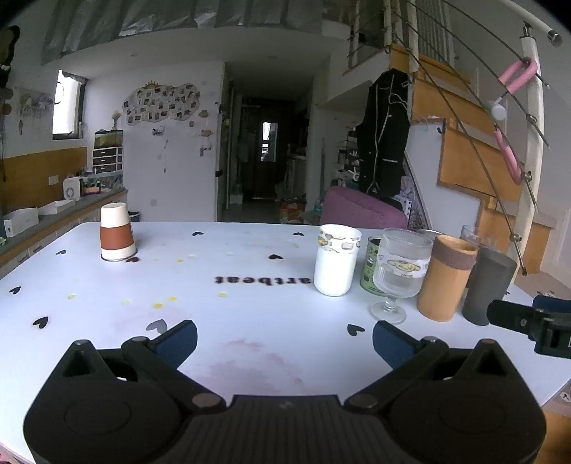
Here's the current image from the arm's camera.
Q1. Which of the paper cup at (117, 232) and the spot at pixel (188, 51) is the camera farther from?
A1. spot at pixel (188, 51)

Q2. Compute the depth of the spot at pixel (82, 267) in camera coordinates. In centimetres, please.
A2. 39.2

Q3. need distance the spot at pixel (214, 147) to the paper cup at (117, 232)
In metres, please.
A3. 2.426

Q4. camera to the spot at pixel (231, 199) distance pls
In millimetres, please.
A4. 4082

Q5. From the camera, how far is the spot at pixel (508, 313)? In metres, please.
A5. 0.125

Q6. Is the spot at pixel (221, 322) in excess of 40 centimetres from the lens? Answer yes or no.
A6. No

